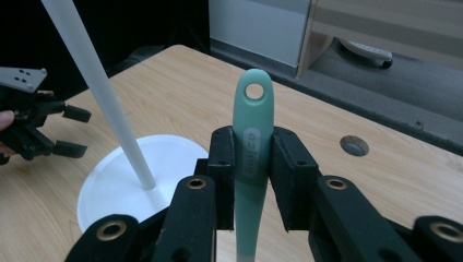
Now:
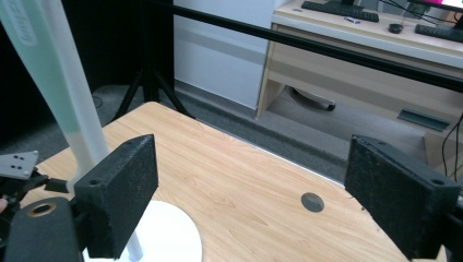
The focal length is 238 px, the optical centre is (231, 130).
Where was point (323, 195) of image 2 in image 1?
[369, 139]
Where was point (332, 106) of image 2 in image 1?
[388, 63]
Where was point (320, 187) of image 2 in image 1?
[366, 130]
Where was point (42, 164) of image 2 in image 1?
[68, 100]
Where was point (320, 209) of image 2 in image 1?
[364, 153]
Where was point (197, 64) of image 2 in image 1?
[233, 20]
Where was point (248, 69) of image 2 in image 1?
[288, 20]
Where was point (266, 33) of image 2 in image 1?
out of view
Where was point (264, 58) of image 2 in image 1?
[308, 5]
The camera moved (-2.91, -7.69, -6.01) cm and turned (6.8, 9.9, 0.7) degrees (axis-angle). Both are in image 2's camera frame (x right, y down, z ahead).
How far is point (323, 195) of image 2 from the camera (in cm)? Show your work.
Same point in image 1: (369, 139)
Lens distortion: small
With the camera's turn undone = (369, 139) rotated by (-6.8, -9.9, -0.7) degrees = (320, 164)
Shift in y = 164 - 195 = -31 px
Pixels from centre = 164 - 130 = 34 px
Depth = (focal length * move down - pixels from centre * move ahead) / shift = (238 * (-7.69) - 34 * (-6.01)) / (-31) = (-1830.22 - (-204.34)) / (-31) = -1625.88 / (-31) = 52.4 cm
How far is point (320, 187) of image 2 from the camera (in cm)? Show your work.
Same point in image 1: (366, 130)
Lens distortion: small
With the camera's turn undone = (366, 130) rotated by (-6.8, -9.9, -0.7) degrees = (317, 156)
Shift in y = 156 - 187 = -31 px
Pixels from centre = 156 - 130 = 26 px
Depth = (focal length * move down - pixels from centre * move ahead) / shift = (238 * (-7.69) - 26 * (-6.01)) / (-31) = (-1830.22 - (-156.26)) / (-31) = -1673.96 / (-31) = 54.0 cm
